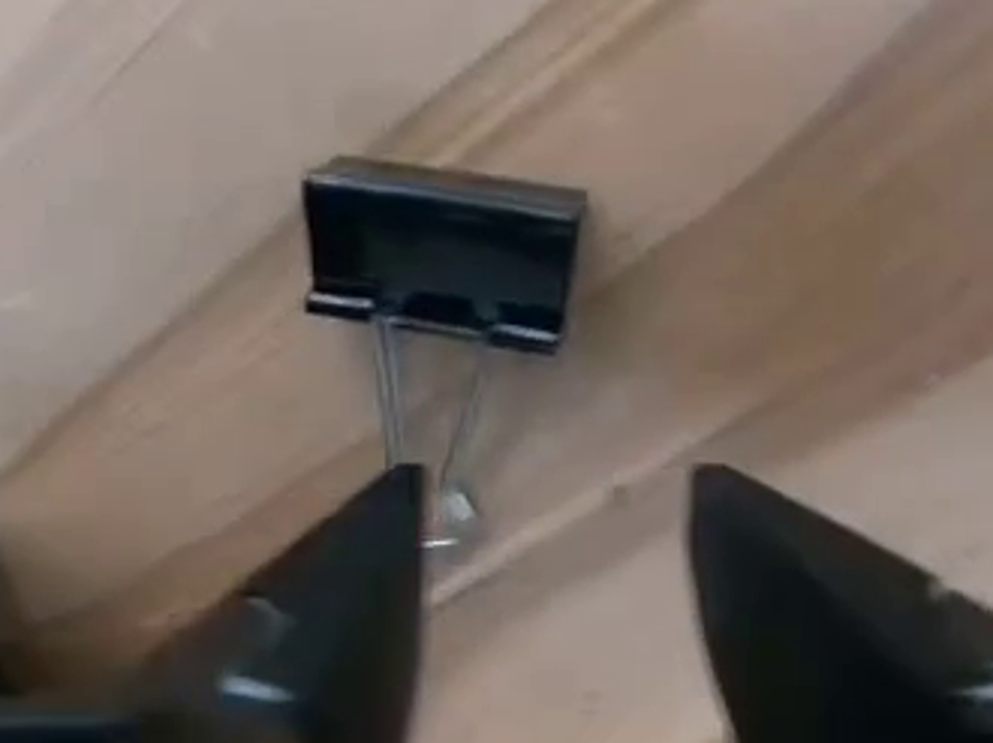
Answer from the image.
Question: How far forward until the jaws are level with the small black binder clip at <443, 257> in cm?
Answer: 2.8 cm

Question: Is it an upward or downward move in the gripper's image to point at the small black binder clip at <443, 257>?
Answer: up

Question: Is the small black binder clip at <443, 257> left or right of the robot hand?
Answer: left

